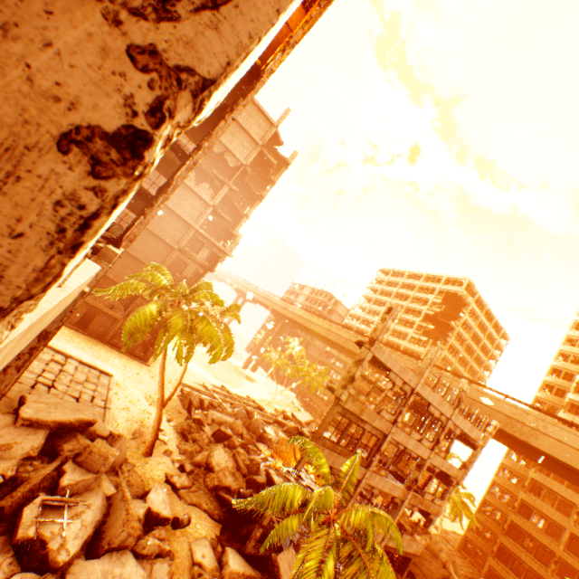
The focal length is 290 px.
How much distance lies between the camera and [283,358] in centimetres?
7081

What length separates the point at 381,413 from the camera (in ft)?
55.9

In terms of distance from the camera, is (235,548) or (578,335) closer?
(235,548)

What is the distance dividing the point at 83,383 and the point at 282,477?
48.3 ft

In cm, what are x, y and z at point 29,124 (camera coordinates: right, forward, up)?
(-51, 56, 32)

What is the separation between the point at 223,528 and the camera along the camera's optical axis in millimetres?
16188

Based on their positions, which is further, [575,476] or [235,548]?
[575,476]

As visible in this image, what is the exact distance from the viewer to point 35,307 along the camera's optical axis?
2.30 feet

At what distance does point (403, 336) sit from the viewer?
67.5 m

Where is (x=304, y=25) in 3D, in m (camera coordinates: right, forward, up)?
(0.73, 14.12, 12.86)

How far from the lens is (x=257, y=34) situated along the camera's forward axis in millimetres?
730

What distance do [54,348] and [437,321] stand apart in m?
65.5

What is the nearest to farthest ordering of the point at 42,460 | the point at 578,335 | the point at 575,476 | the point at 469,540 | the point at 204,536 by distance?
the point at 42,460
the point at 204,536
the point at 575,476
the point at 469,540
the point at 578,335

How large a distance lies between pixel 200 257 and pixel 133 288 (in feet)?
50.4

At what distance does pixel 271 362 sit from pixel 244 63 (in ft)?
228

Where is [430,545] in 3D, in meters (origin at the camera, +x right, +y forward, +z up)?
(12.64, 26.02, -23.05)

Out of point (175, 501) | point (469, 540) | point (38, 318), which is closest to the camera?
point (38, 318)

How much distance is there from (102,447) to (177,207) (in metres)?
25.2

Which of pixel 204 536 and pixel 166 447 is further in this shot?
pixel 166 447

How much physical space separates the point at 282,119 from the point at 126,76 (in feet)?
130

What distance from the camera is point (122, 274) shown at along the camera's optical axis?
29875 millimetres

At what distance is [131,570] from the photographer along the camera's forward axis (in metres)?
10.2

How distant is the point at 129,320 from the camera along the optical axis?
15906 mm
